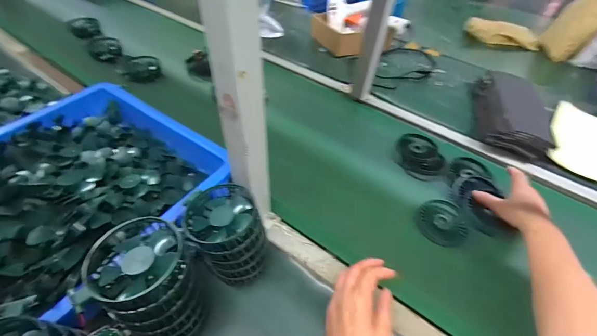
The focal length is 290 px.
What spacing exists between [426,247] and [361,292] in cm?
20.2

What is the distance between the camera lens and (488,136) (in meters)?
0.62

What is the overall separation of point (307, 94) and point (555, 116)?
0.62 m

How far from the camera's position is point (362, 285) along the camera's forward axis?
14.50 inches

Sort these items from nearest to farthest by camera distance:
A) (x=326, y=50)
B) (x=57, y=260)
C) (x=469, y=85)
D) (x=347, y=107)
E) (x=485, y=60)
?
(x=57, y=260) → (x=347, y=107) → (x=469, y=85) → (x=326, y=50) → (x=485, y=60)

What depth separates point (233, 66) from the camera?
0.28m

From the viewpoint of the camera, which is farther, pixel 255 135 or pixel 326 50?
pixel 326 50

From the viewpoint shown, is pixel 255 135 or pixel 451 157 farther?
pixel 451 157

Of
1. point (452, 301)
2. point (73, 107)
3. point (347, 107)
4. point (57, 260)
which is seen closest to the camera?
point (57, 260)

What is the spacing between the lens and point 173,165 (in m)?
0.51

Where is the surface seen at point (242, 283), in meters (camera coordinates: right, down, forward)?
(-0.079, 0.164, 0.416)

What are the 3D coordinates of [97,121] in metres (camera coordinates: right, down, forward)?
(-0.367, -0.085, 0.536)

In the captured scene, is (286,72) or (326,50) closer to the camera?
(286,72)

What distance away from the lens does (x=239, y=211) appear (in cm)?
37.6

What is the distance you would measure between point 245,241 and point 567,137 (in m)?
0.72

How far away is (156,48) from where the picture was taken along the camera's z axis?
141.4 centimetres

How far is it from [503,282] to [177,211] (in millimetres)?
490

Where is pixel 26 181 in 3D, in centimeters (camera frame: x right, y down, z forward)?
(-40.9, 2.0, 44.1)

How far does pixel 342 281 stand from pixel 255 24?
327mm

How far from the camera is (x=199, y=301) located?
35.6cm

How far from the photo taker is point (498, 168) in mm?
561

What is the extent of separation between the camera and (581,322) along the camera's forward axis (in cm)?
31.6

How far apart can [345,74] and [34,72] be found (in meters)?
0.77
